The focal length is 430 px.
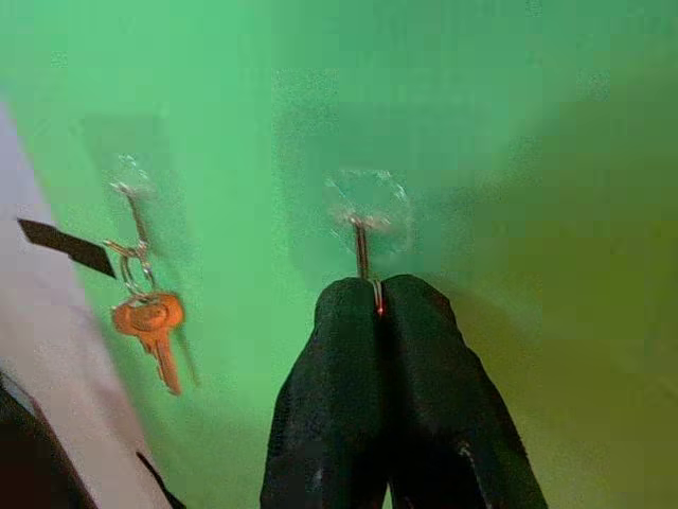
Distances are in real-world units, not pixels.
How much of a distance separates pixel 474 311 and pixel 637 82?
0.06 metres

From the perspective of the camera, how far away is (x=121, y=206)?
7.23 inches

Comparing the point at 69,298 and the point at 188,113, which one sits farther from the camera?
the point at 69,298

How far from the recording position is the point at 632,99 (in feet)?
0.22

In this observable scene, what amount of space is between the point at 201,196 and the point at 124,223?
0.07 meters

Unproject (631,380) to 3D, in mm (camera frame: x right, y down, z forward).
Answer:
(59, 26, 86)

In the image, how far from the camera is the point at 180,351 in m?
0.21

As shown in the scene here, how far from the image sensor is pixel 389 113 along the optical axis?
0.09 metres

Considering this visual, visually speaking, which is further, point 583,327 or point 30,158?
point 30,158

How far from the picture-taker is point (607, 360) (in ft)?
0.28

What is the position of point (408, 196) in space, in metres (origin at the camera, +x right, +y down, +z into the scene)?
(0.016, -0.012, 0.098)

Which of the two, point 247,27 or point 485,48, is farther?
point 247,27

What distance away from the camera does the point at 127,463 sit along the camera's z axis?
38.4 centimetres

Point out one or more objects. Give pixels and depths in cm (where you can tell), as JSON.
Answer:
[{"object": "clear hook", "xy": [366, 207]}, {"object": "orange key", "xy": [154, 323], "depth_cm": 17.4}]

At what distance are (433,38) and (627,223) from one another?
0.159 feet

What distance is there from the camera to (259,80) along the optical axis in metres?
0.11

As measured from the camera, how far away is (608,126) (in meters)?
0.07
